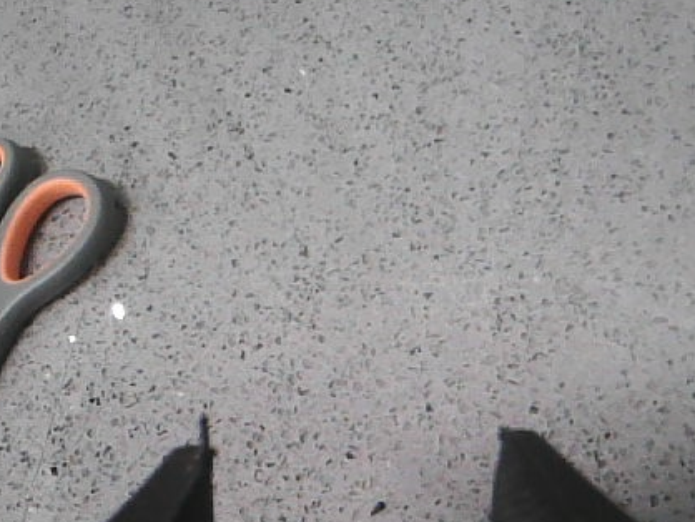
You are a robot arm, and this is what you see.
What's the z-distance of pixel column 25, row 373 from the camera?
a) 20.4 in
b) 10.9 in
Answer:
b)
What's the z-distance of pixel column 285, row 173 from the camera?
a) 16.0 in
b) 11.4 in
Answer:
b)
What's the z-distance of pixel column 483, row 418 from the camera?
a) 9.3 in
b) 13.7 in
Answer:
a)
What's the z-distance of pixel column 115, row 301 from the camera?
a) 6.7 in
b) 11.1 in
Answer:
b)
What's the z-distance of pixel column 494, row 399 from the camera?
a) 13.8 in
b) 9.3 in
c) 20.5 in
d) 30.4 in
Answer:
b)
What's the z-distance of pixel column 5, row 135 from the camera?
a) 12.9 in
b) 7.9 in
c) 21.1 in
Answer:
a)
